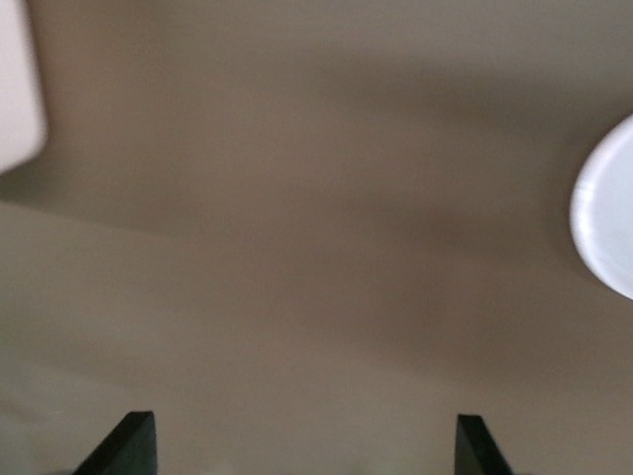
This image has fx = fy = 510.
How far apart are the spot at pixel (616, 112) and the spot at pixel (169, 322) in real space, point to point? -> roughly 51 cm
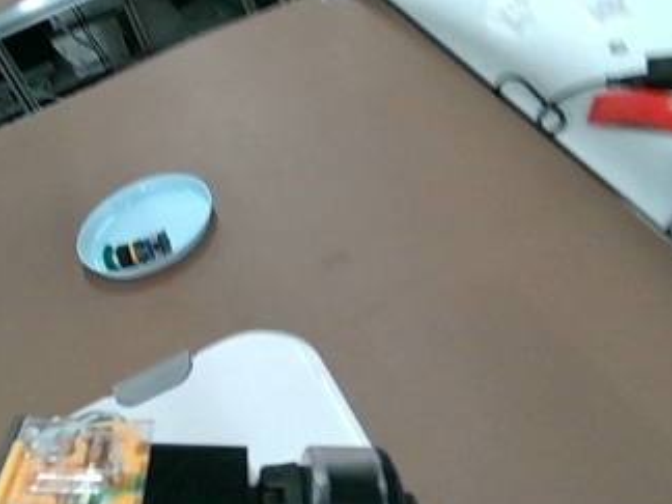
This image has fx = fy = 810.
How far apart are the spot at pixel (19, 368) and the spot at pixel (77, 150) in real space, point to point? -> roughly 46 cm
